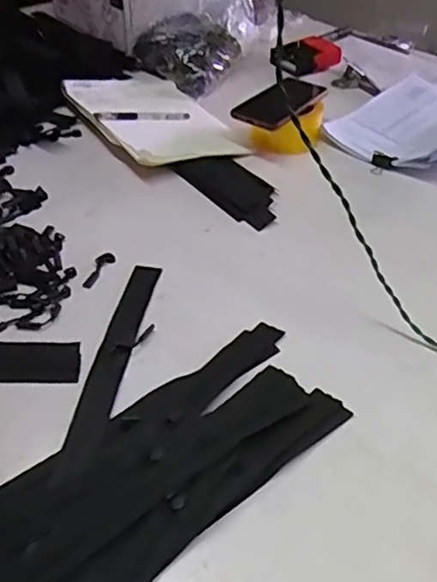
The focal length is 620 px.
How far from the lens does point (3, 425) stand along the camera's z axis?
1.724 ft

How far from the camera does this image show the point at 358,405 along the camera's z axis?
0.55 m

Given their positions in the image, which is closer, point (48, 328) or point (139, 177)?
point (48, 328)

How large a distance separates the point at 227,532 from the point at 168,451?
7.6 centimetres

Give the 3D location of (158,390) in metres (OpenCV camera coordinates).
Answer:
(-0.053, 0.087, 0.549)

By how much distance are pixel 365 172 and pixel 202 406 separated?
0.47 metres

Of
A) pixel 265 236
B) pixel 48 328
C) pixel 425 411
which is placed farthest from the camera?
pixel 265 236

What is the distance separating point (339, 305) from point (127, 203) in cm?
30.2

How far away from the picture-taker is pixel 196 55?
3.333 feet

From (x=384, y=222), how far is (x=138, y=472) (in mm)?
421

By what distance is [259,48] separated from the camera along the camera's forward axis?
3.586ft

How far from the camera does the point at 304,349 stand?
600 millimetres

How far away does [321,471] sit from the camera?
0.50m

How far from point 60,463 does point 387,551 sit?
25.9cm

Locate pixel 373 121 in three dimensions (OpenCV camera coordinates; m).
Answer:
(0.242, -0.265, 0.951)

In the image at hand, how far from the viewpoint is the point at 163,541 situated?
1.467ft

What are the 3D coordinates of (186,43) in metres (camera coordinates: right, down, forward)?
(-0.052, -0.408, 1.019)

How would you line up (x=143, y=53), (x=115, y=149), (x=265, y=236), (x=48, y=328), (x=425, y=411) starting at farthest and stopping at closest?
1. (x=143, y=53)
2. (x=115, y=149)
3. (x=265, y=236)
4. (x=48, y=328)
5. (x=425, y=411)

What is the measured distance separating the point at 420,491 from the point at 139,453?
226 millimetres

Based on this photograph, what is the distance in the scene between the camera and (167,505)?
18.02 inches

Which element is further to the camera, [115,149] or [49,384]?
[115,149]

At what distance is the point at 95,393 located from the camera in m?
0.55

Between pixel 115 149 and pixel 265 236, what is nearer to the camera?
pixel 265 236
